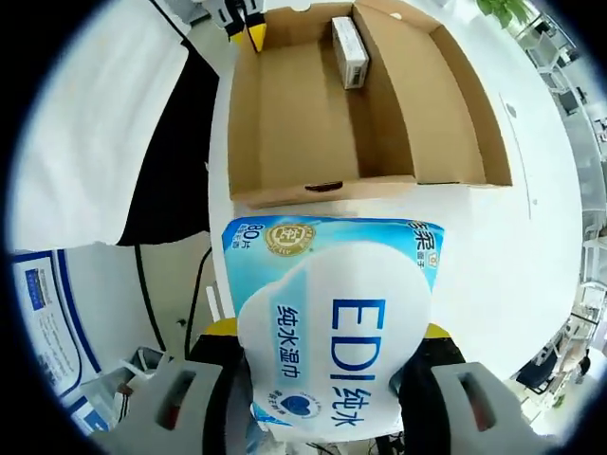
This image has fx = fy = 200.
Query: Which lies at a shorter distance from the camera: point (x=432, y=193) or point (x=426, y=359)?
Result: point (x=426, y=359)
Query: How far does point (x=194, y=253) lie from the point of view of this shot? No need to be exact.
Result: 106 cm
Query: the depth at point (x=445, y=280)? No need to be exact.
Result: 23 cm
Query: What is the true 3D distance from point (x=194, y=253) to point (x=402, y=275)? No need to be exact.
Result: 127 cm
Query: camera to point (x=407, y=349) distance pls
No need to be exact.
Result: 6 cm
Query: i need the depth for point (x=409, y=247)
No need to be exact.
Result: 7 cm
